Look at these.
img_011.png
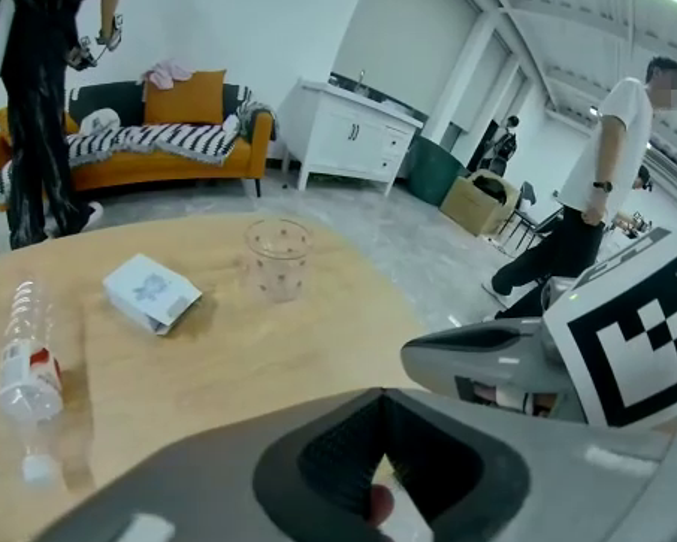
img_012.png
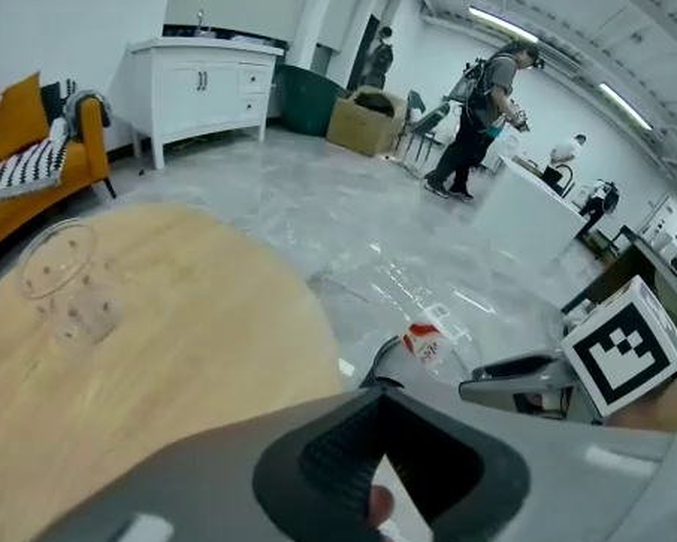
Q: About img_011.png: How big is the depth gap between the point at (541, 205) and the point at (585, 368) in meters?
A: 3.54
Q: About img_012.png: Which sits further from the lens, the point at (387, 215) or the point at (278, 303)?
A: point at (387, 215)
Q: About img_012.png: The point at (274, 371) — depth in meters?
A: 0.20
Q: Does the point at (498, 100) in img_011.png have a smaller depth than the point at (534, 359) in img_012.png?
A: No.
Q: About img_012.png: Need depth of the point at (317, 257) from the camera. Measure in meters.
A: 0.99
